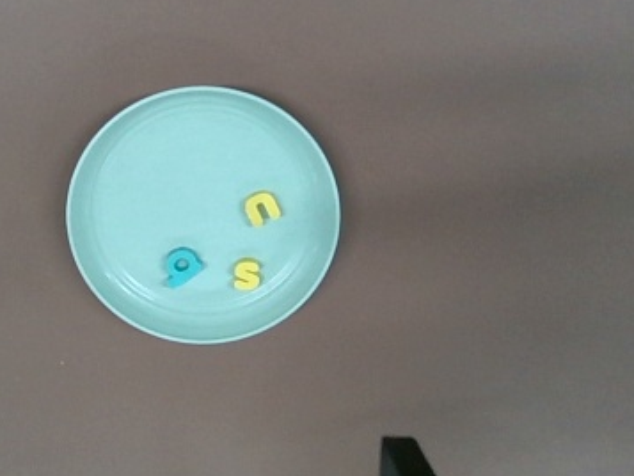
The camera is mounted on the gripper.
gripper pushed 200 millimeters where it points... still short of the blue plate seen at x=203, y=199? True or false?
True.
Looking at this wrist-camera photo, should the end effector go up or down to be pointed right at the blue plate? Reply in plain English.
Move up in the image.
